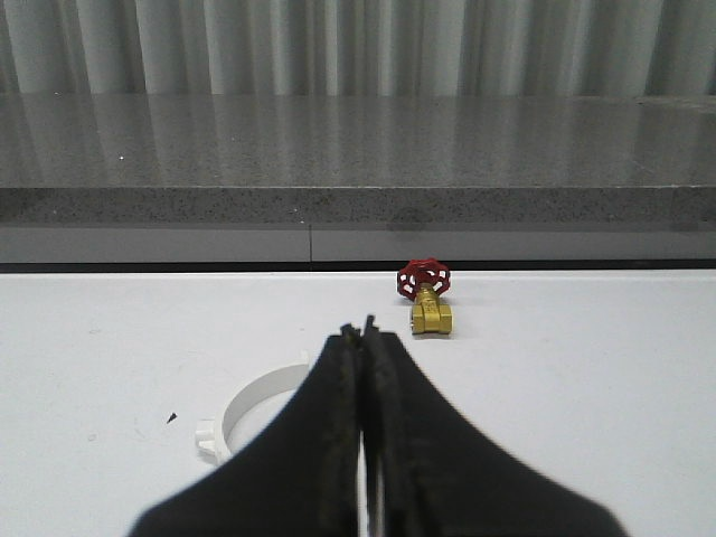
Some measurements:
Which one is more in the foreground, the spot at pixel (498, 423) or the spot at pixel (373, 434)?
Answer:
The spot at pixel (373, 434)
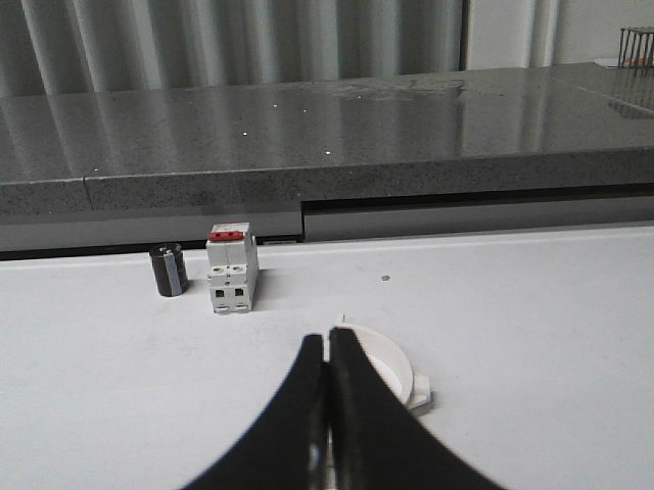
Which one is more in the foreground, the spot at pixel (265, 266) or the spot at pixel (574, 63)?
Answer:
The spot at pixel (265, 266)
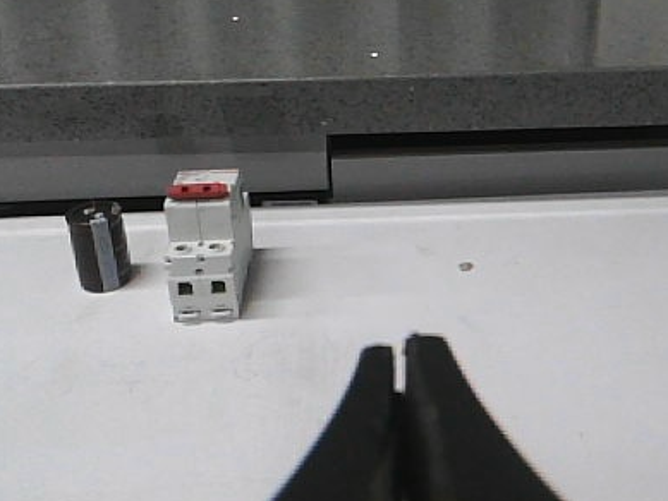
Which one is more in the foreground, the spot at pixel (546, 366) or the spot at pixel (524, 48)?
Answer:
The spot at pixel (546, 366)
